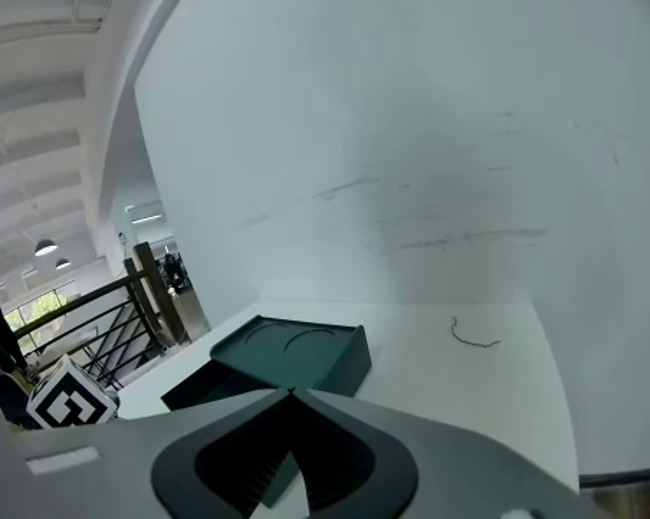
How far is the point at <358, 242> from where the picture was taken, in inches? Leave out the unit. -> 20.2
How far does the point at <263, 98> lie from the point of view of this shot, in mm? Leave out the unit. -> 498
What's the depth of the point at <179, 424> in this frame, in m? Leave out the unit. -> 0.055
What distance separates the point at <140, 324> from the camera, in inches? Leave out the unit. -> 73.2
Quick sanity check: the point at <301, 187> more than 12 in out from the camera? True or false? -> True
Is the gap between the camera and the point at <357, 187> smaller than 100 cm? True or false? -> True
